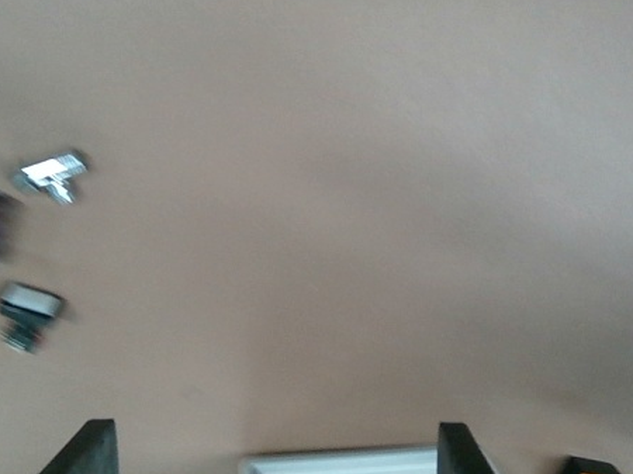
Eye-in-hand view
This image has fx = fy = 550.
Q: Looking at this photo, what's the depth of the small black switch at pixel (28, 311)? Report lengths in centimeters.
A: 49.0 cm
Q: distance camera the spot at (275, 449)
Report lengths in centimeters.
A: 61.7 cm
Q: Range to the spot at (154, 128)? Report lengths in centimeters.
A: 47.3 cm
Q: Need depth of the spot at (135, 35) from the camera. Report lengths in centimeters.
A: 44.5 cm
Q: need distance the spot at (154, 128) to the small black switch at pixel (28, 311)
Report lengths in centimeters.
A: 20.3 cm
